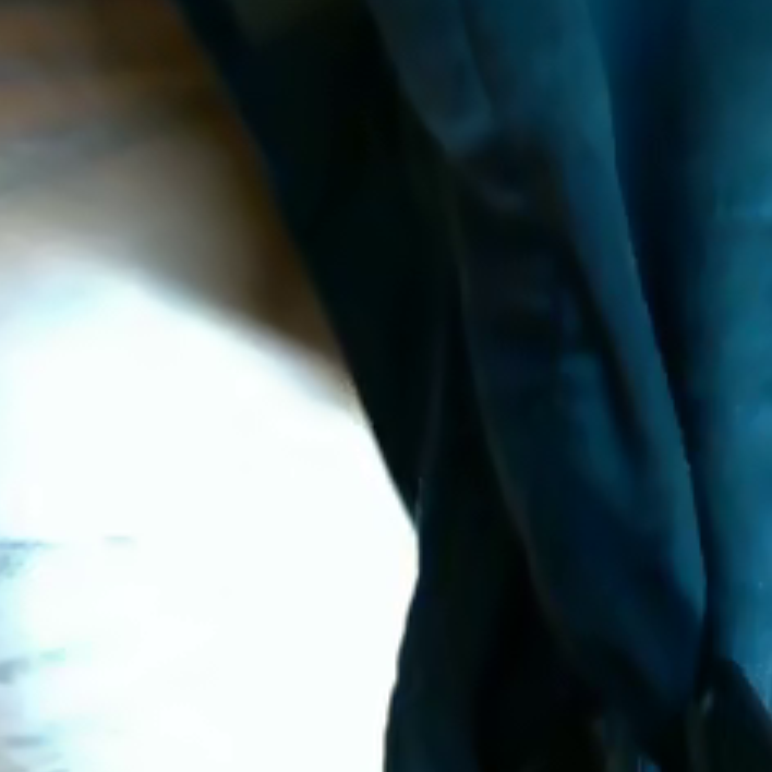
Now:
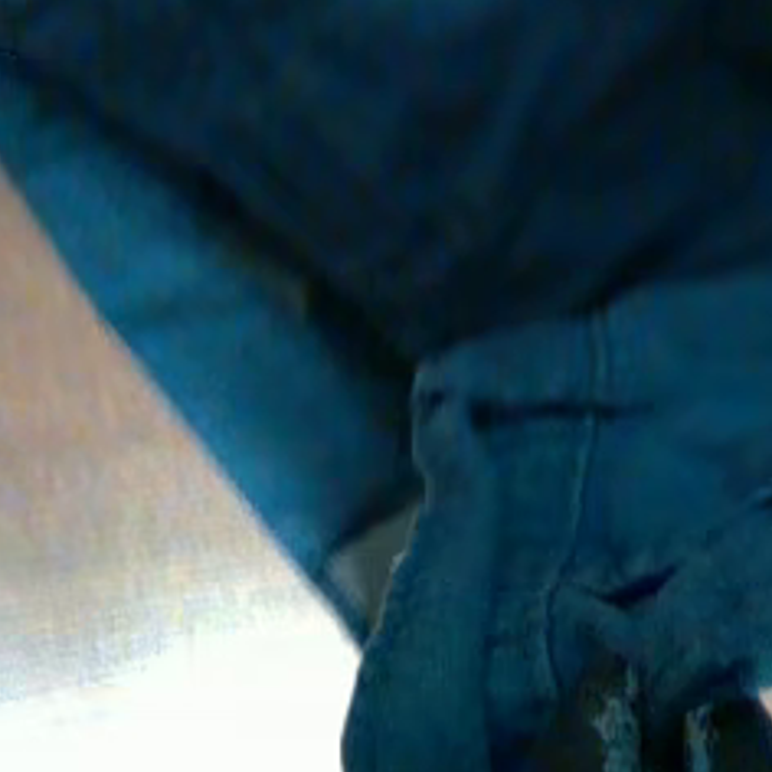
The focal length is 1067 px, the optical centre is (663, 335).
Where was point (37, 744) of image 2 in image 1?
out of view
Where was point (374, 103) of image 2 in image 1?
out of view
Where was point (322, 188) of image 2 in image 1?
out of view
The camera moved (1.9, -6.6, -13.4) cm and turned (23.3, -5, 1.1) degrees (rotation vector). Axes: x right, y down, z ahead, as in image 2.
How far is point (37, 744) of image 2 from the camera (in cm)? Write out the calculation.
Same point in image 1: out of view, so can't triangulate
Depth by eye ≈ 25.5 cm
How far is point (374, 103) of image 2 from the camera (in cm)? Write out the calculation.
Same point in image 1: out of view, so can't triangulate
Depth by eye ≈ 30.7 cm
